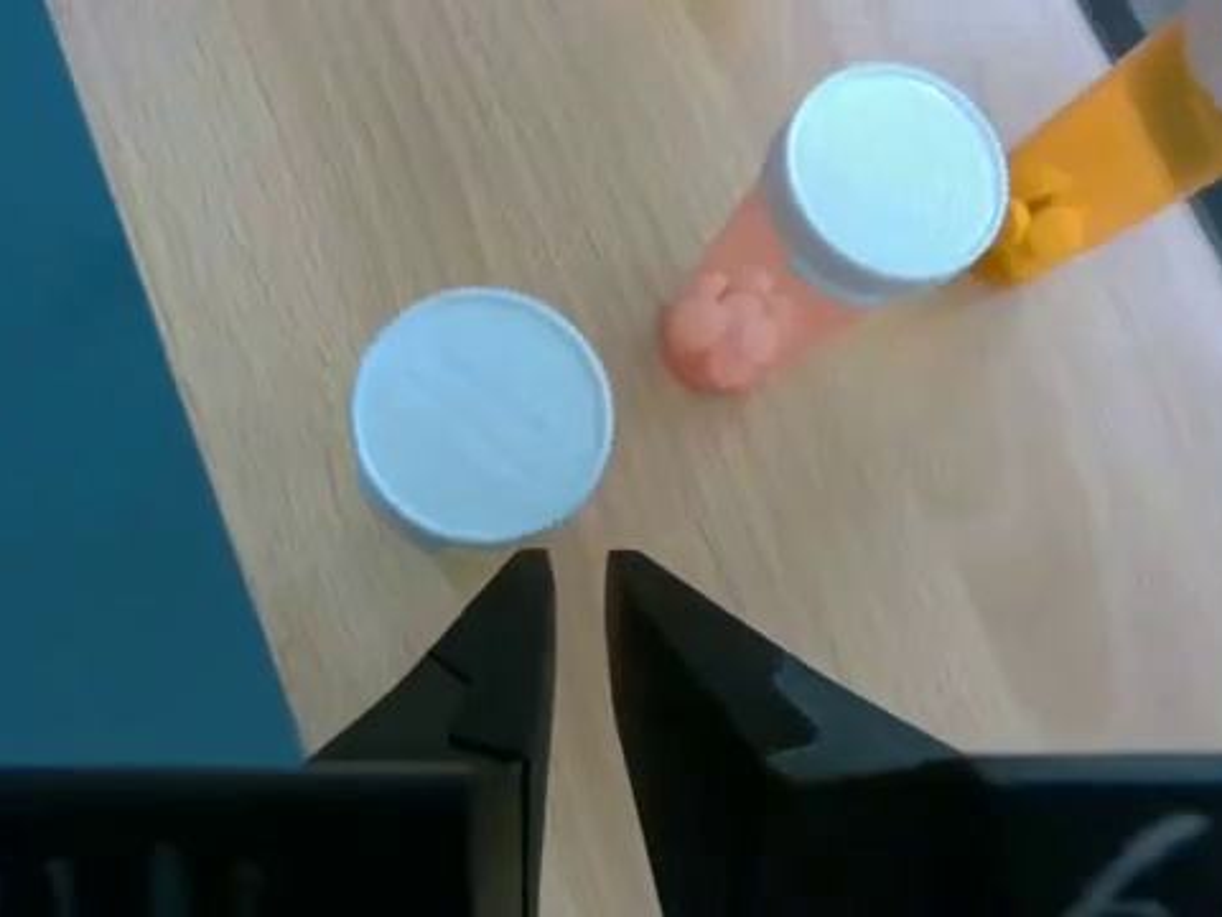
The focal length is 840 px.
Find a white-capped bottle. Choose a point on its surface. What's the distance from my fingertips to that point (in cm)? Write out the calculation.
Where the fingertips would meet: at (598, 599), depth ≈ 10.9 cm
White-capped bottle: at (482, 416), depth ≈ 8.2 cm
Forward = object depth − fingertip depth = 8.2 − 10.9 = -2.7 cm
Right of the fingertips ≈ -1.4 cm
Down from the fingertips ≈ -2.3 cm
Distance = √(forward² + right² + down²) = √((-2.7)² + (-1.4)² + (-2.3)²) = 3.8 cm
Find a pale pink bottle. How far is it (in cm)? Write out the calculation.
Pixel: (884, 177)
Opposite edges: (751, 191), (911, 294)
Span in the image = √((911 − 751)² + (294 − 191)²) = 190 px
Physical span ≈ 2.2 cm
Distance from the camera = focal length × physical span / span in the image = 840 × 2.2 / 190 = 9.7 cm
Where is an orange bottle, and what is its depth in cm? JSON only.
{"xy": [1134, 141], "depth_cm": 12.2}
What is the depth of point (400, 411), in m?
0.081
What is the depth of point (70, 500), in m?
0.276
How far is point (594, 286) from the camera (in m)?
0.152
